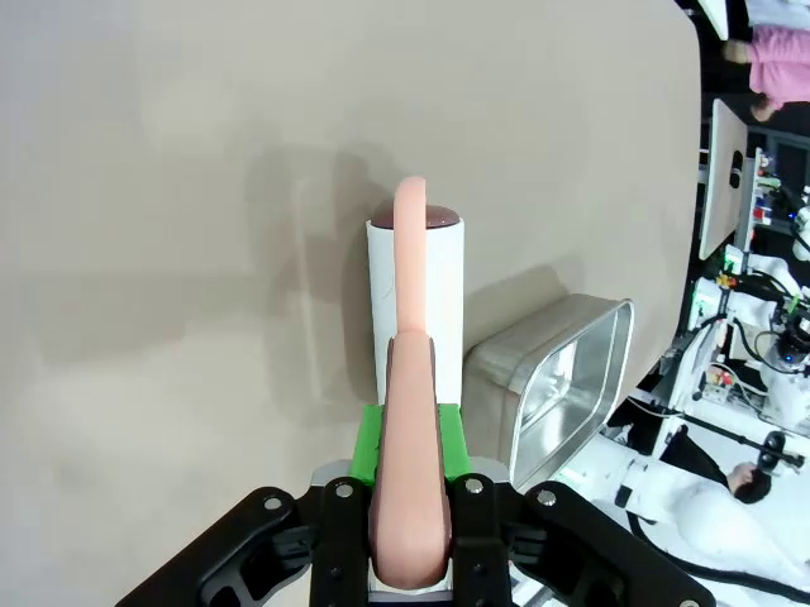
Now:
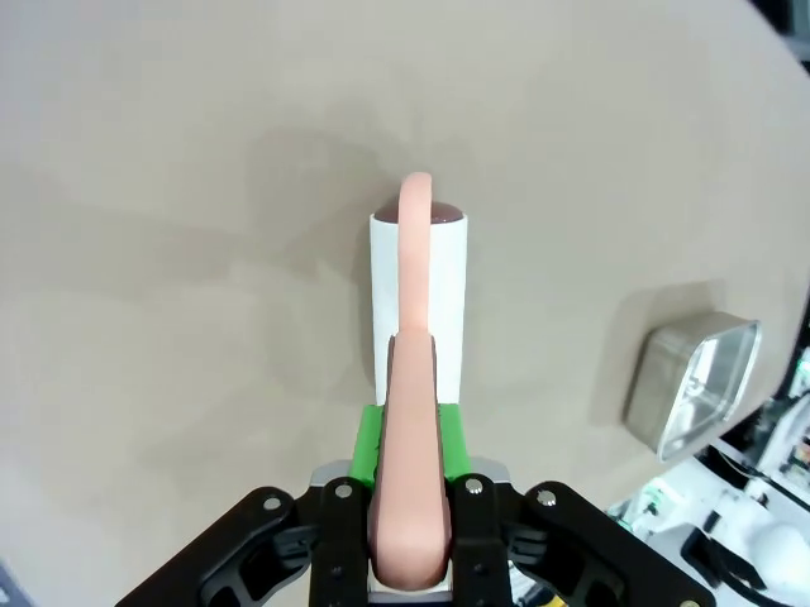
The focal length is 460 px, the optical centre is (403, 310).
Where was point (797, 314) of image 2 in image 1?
[684, 257]
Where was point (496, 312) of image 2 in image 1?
[178, 410]
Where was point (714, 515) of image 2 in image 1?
[624, 489]
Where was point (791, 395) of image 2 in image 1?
[690, 328]
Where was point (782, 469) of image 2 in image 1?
[695, 397]
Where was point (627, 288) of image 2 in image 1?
hidden
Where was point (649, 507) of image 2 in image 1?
hidden
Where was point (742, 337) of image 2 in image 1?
[612, 322]
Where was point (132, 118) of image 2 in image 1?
out of view
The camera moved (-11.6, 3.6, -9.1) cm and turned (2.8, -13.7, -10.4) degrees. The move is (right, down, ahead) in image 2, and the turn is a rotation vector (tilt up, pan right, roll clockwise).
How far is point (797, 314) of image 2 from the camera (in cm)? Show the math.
In image 1: (684, 257)
Lens distortion: too large to triangulate
Depth ≈ 65.4 cm
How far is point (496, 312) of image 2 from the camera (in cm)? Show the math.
In image 1: (178, 410)
Lens distortion: too large to triangulate
Depth ≈ 28.3 cm
